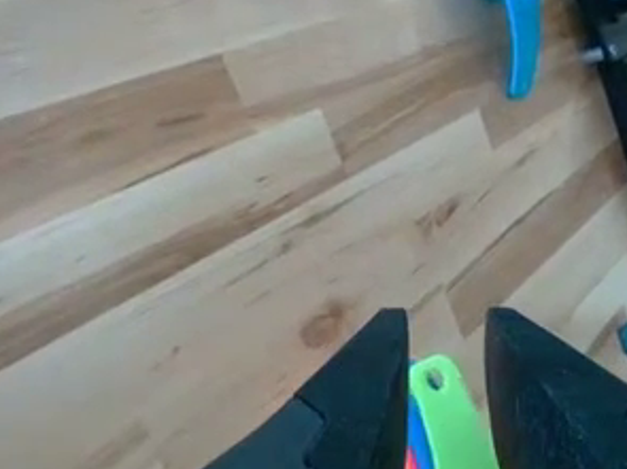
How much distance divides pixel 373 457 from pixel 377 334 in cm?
3.1

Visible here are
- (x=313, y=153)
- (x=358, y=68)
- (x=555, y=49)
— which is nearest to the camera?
(x=313, y=153)

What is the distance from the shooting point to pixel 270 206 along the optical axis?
1.196 ft

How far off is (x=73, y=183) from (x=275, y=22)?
14.6cm

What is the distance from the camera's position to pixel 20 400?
280 mm

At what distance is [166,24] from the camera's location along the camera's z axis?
336mm

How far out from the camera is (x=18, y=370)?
0.281 metres

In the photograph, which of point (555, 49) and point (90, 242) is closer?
point (90, 242)

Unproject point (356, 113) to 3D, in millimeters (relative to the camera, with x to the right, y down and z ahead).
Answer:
(26, -72, 410)

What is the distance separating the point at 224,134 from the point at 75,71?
0.075 meters

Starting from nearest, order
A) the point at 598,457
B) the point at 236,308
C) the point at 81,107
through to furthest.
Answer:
the point at 598,457 < the point at 81,107 < the point at 236,308

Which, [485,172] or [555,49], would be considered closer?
[485,172]

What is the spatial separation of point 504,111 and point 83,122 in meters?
0.320

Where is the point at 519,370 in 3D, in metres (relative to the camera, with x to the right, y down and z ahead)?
(0.026, 0.017, 0.083)

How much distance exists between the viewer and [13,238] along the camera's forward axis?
285 mm

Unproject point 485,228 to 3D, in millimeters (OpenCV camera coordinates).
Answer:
(123, -5, 480)

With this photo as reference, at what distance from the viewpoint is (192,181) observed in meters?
0.337

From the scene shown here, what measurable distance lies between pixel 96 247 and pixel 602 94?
1.632 ft

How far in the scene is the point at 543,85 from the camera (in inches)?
21.69

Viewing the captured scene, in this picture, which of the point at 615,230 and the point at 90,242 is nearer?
the point at 90,242

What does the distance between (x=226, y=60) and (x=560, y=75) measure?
1.108ft

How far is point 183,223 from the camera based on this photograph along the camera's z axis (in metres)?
0.332

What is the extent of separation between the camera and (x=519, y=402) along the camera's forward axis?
8.4 centimetres
